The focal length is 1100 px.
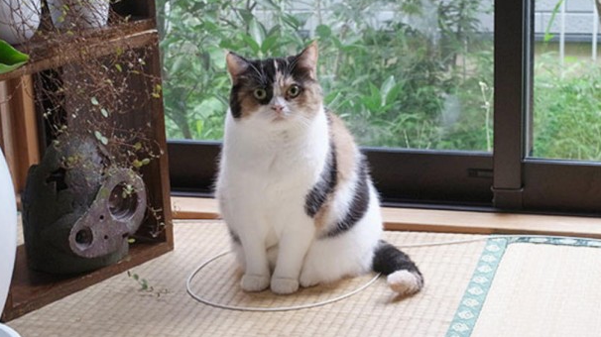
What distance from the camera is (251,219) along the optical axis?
237cm

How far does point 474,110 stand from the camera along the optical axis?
285 cm

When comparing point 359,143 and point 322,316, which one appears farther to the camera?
point 359,143

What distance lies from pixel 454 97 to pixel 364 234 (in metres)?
0.59

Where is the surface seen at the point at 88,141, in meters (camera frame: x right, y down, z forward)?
(-0.47, -0.06, 2.46)

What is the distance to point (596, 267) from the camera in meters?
2.42

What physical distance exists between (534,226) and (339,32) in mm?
716

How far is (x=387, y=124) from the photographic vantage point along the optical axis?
2926 millimetres

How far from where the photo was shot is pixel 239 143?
7.72ft

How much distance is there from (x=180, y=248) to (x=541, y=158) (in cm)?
95

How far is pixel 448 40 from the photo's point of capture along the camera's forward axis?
9.21 feet

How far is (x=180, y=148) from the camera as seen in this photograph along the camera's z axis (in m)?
3.07

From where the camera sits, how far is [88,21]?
2.34 m

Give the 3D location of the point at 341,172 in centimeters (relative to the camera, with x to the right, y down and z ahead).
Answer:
(9, 1, 243)

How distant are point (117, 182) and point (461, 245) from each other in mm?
822

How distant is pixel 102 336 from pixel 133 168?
1.63 feet

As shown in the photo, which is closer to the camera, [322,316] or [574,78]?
[322,316]

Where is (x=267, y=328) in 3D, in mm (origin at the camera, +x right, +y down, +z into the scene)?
(-67, 323, 2222)

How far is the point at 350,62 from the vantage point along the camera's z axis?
9.53ft

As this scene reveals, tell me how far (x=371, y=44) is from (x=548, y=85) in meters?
0.47
